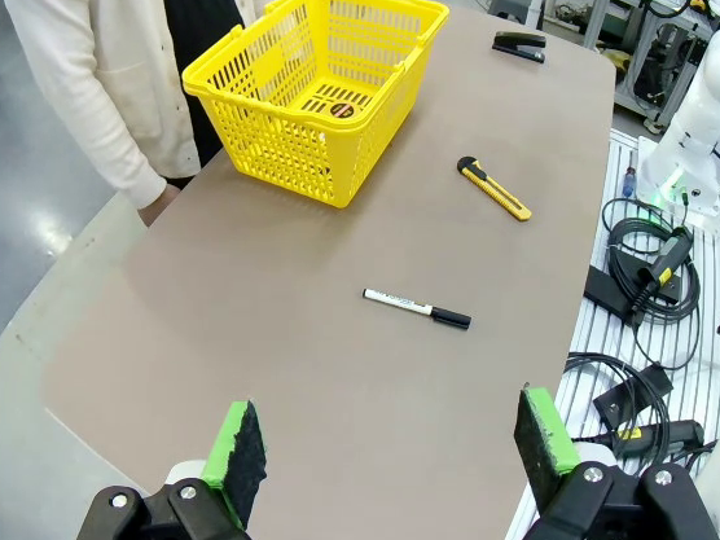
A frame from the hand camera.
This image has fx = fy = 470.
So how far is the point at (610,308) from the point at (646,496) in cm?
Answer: 75.5 centimetres
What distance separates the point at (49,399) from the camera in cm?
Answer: 49.5 centimetres
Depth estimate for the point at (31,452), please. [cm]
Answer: 127.1 centimetres
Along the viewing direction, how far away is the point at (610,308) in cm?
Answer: 73.3 centimetres
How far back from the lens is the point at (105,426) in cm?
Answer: 48.2 centimetres
